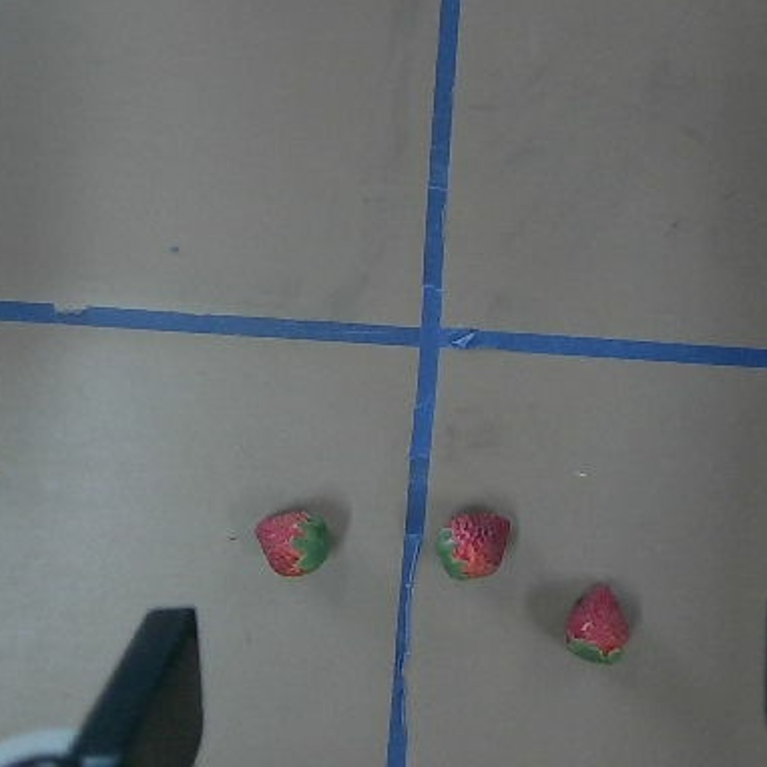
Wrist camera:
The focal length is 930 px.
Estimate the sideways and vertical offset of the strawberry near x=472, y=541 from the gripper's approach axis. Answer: Right 1.7 centimeters, down 9.4 centimeters.
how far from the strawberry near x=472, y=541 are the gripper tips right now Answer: 29.8 centimeters.
